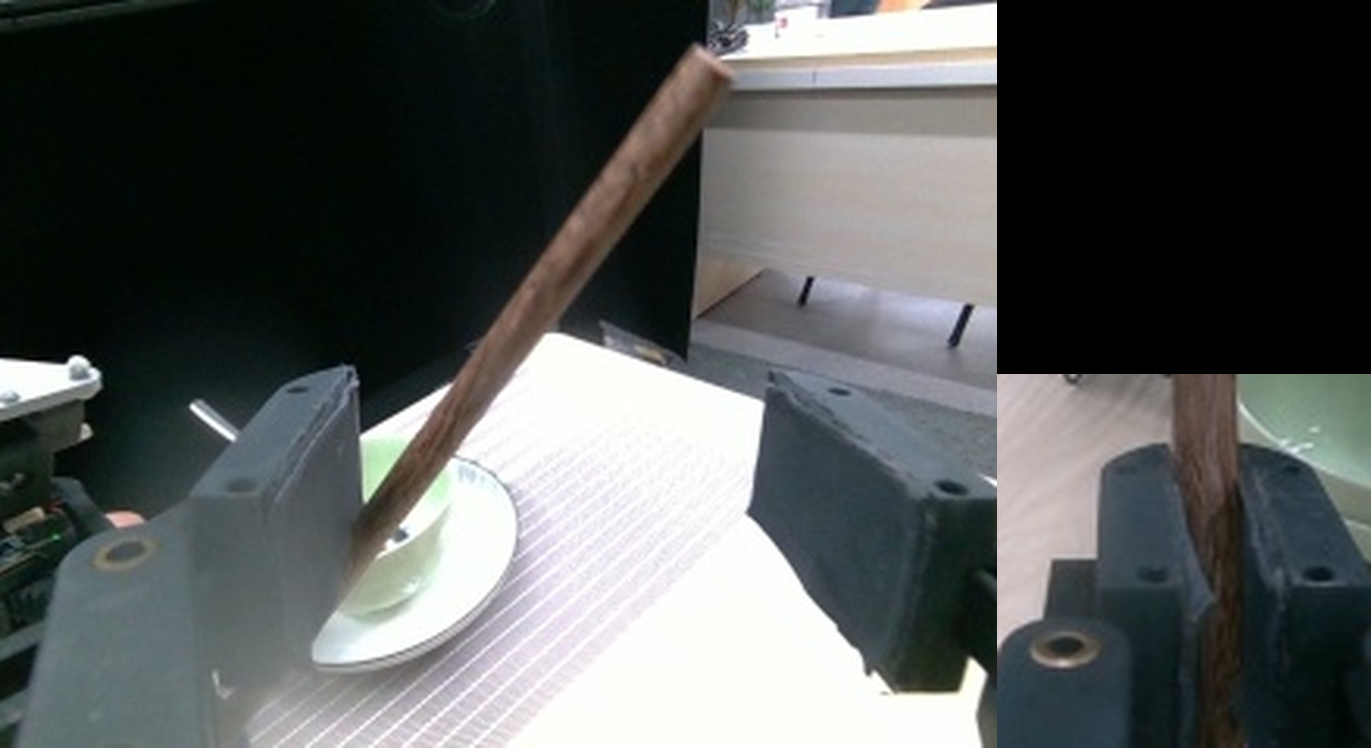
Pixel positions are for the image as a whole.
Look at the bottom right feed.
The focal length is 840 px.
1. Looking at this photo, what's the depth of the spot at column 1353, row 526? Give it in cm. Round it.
30 cm.
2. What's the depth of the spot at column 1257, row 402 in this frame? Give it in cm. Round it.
36 cm.
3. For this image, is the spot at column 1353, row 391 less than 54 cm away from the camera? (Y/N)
Y.
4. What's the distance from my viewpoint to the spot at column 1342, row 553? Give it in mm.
83 mm.
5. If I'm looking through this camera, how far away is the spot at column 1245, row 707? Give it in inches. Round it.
4 in.
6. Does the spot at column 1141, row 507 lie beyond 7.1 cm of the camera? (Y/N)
Y.
